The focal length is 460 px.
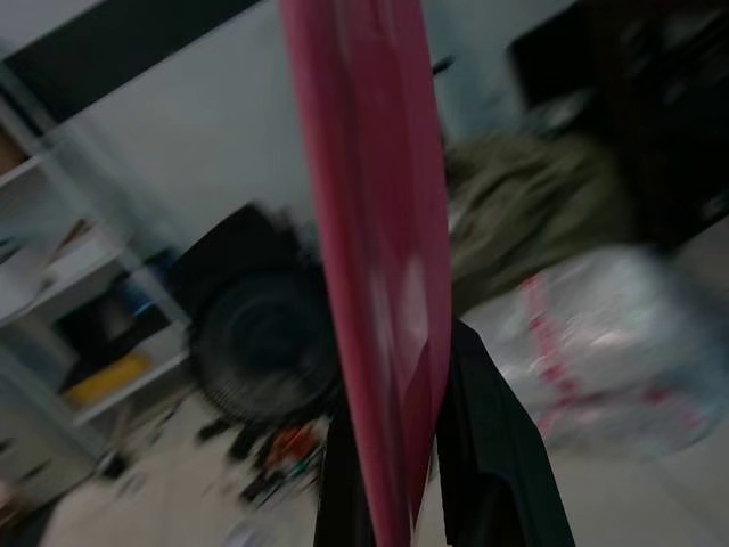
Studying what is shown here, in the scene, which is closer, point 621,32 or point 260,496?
point 621,32

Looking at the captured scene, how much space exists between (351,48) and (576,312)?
2.664ft

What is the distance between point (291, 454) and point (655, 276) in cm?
93.7

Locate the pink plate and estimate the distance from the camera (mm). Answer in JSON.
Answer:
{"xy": [370, 228], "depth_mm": 75}

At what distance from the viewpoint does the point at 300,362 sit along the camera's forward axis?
88.9 centimetres

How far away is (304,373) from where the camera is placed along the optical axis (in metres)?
0.892

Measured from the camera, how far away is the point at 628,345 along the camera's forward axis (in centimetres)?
73.0

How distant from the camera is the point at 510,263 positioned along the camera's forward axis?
92.8cm

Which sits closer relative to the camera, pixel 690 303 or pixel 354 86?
pixel 354 86

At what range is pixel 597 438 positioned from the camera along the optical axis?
2.544 ft

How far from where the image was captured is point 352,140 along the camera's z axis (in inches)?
2.83

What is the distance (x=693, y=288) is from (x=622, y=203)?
8.85 inches

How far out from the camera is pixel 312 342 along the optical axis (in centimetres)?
88.7

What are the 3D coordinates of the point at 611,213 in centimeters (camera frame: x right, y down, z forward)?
(51.2, -11.7, 96.1)

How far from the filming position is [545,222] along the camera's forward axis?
945mm

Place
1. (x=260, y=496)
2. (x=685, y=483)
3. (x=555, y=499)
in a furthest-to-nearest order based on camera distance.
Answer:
(x=260, y=496), (x=685, y=483), (x=555, y=499)

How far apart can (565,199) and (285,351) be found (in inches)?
25.11

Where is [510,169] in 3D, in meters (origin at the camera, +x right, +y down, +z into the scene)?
(0.326, -0.223, 1.031)
